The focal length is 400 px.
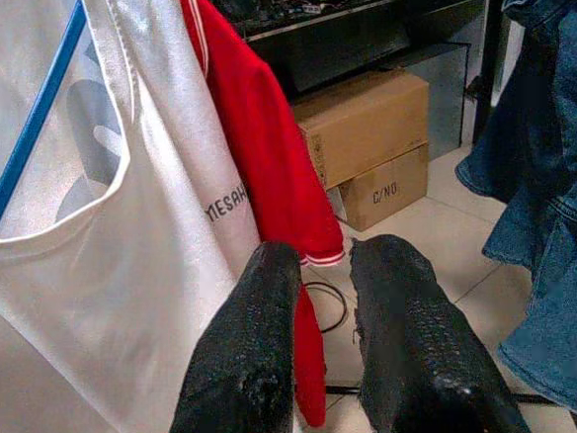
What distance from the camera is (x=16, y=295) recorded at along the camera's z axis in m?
0.205

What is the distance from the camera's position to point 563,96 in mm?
330

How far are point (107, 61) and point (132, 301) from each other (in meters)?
0.150

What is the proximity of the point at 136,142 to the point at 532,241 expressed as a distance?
0.434 m

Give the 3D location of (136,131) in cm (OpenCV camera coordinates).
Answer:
(-9.2, -5.1, 24.1)

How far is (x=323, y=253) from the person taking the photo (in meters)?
0.405

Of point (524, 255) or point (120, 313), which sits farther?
point (524, 255)

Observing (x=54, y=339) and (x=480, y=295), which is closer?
(x=54, y=339)

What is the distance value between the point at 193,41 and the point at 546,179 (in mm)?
357

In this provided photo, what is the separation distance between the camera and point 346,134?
1000 millimetres

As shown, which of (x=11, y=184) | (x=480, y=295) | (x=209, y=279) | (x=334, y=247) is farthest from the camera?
(x=480, y=295)

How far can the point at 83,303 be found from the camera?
23.5 cm

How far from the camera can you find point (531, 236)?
451mm

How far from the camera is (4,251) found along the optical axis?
0.641 ft

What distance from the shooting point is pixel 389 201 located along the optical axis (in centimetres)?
123.0

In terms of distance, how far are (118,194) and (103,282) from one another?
0.181 ft

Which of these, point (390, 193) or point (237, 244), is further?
point (390, 193)

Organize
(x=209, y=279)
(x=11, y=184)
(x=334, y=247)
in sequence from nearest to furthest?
1. (x=11, y=184)
2. (x=209, y=279)
3. (x=334, y=247)

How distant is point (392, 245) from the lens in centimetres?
9.0

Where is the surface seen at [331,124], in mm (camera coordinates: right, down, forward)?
(104, -225, 963)

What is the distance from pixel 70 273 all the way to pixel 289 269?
18.8cm

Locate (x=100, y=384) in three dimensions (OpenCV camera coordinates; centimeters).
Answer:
(-11.8, 10.5, 25.1)

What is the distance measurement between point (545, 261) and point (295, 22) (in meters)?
0.671
